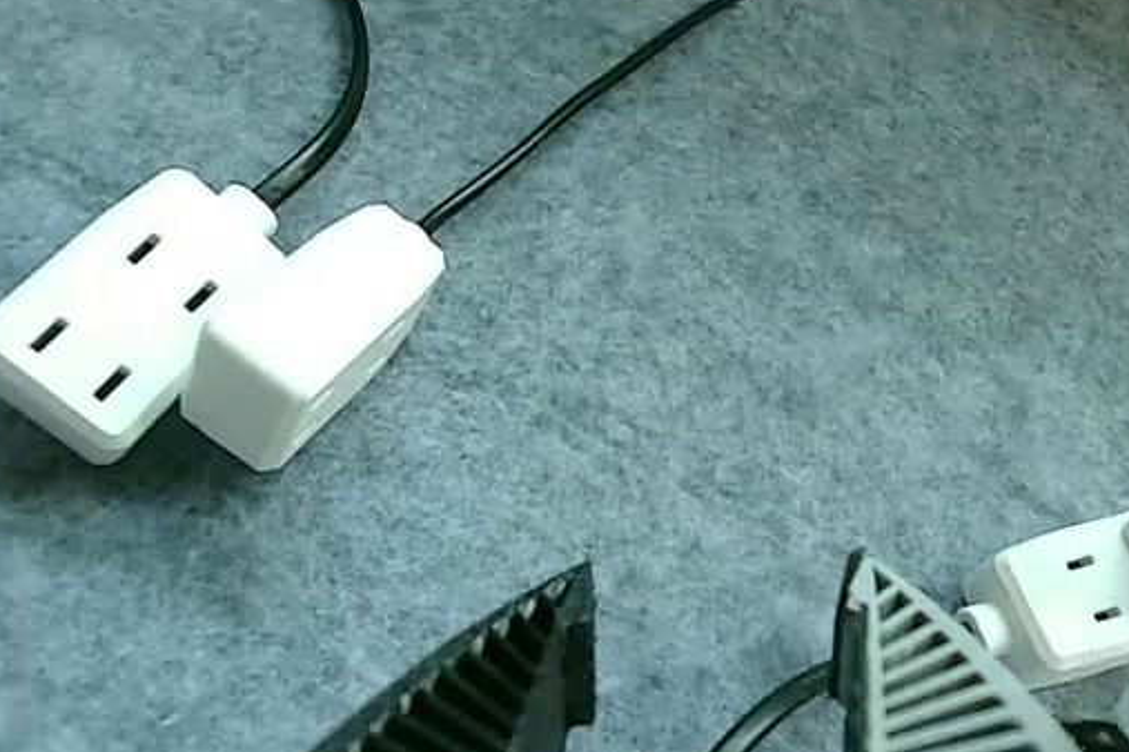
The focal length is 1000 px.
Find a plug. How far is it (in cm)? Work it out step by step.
Position in the image: (87, 348)
Opposite edges: (27, 413), (238, 187)
Apparent size = √((238 − 27)² + (413 − 187)²) = 309 px
Actual size ≈ 5.5 cm
Distance from the camera = focal length × actual size ÷ apparent size = 1000 × 5.5 ÷ 309 = 17.8 cm
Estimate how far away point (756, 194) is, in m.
0.252
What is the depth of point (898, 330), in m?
0.249
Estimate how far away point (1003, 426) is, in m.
0.247
